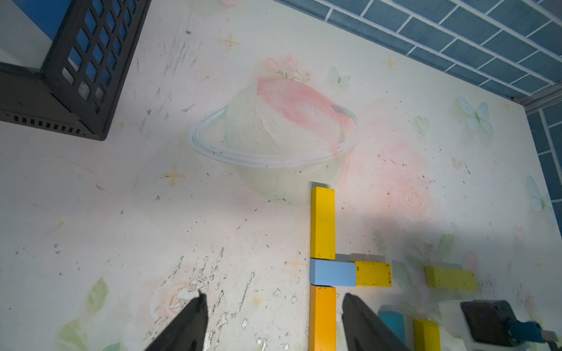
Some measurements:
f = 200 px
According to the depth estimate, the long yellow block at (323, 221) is 10.4 inches from the camera.
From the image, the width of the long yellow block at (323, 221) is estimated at 1.3 inches.
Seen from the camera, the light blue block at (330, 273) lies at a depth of 9.9 inches.
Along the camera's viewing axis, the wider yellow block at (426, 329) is 10.7 inches out.
